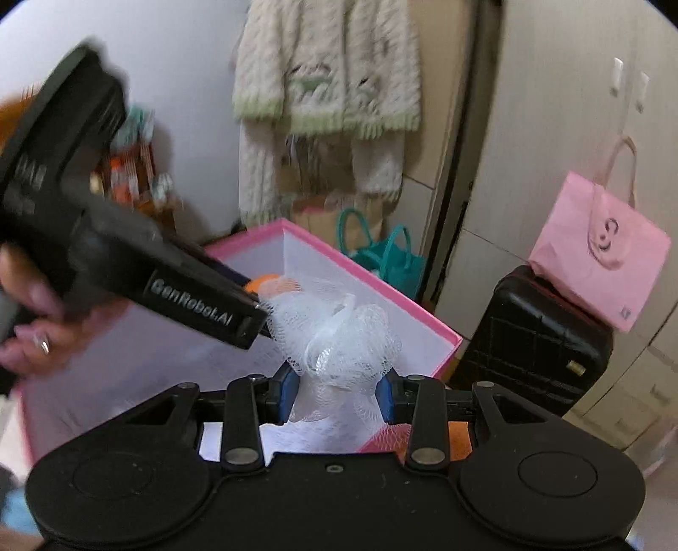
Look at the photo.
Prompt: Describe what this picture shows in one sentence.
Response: A black gripper holds a white mesh bundle over a white, pink-edged container in a room with a hanging cardigan, a black suitcase, a pink bag and pale cabinets, while a hand holds another black device at the left.

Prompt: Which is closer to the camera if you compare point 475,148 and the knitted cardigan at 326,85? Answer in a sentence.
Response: The knitted cardigan at 326,85 is closest.

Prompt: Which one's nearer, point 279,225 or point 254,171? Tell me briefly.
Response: point 279,225

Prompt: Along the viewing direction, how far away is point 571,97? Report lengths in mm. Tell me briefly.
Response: 481 millimeters, roughly.

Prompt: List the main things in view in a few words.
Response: Gripper, white mesh bundle, pink-edged container, handheld black device, hand, cardigan, teal bag, pink bag, black suitcase, cabinets

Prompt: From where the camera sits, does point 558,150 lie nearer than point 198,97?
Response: Yes.

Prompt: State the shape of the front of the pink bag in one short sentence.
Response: The front of the pink bag is roughly rectangular.

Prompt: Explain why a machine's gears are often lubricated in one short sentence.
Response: Lubrication reduces friction and wear between the gear teeth.

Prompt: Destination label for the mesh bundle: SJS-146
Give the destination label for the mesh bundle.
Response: SJS-146

